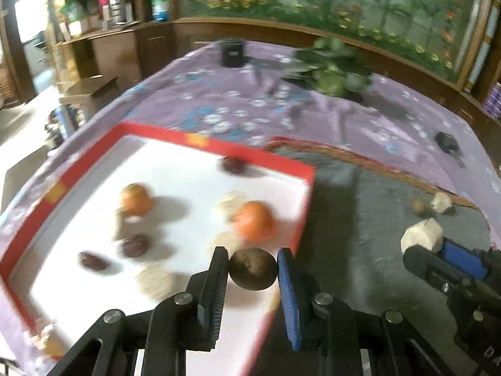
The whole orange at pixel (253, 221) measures 31 millimetres across.
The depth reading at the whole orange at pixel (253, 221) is 182 millimetres.
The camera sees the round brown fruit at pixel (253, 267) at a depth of 115 millimetres.
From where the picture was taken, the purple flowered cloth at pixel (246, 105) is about 366 millimetres away.
